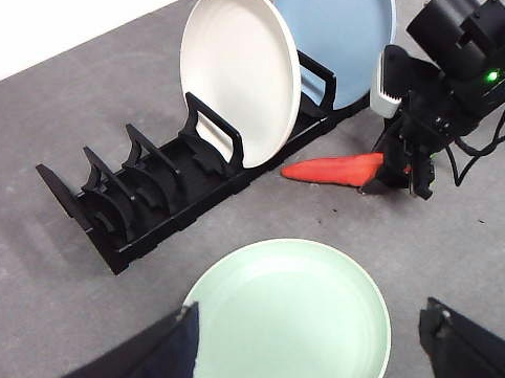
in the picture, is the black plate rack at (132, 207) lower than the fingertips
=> no
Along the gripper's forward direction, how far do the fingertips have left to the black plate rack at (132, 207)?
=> 382mm
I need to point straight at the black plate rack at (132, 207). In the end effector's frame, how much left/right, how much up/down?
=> 197mm to the left, 100mm down
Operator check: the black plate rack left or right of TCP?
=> left
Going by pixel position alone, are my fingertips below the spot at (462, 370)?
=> no
